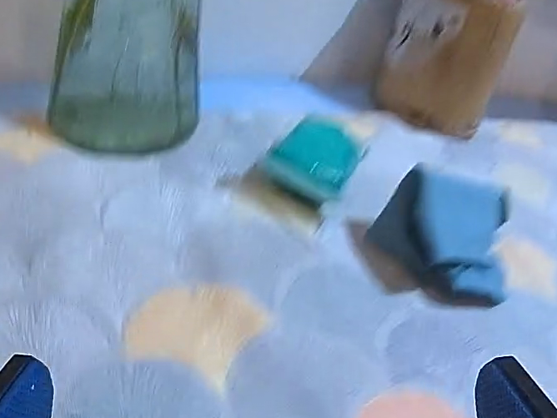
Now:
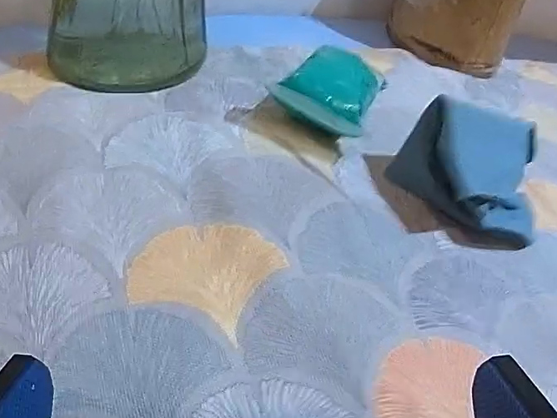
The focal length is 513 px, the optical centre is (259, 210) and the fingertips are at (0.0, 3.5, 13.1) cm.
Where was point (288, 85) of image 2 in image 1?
[275, 154]
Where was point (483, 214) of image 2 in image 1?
[455, 276]
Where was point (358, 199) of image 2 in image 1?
[338, 263]
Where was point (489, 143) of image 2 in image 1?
[462, 209]
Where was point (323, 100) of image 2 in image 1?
[308, 169]
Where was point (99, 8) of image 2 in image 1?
[99, 73]
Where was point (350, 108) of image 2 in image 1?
[333, 176]
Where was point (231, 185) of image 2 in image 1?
[221, 249]
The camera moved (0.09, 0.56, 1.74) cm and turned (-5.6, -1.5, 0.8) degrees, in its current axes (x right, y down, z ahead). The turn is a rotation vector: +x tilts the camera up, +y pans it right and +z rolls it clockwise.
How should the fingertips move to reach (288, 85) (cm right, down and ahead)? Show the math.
Match in image 1: (275, 154)
Lens distortion: too large to triangulate
Estimated depth ≈ 23.5 cm
Right of the camera ≈ 1.4 cm
Down from the camera ≈ -5.9 cm
From the fingertips = (right, down, depth) - fingertips = (1.4, -5.9, 23.5) - (0.0, 3.5, 13.1) = (1.4, -9.4, 10.4) cm
Between the fingers? no
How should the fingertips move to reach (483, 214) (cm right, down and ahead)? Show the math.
Match in image 1: (455, 276)
Lens distortion: too large to triangulate
Estimated depth ≈ 20.7 cm
Right of the camera ≈ 9.7 cm
Down from the camera ≈ 0.1 cm
From the fingertips = (right, down, depth) - fingertips = (9.7, 0.1, 20.7) - (0.0, 3.5, 13.1) = (9.7, -3.4, 7.6) cm
Between the fingers? no
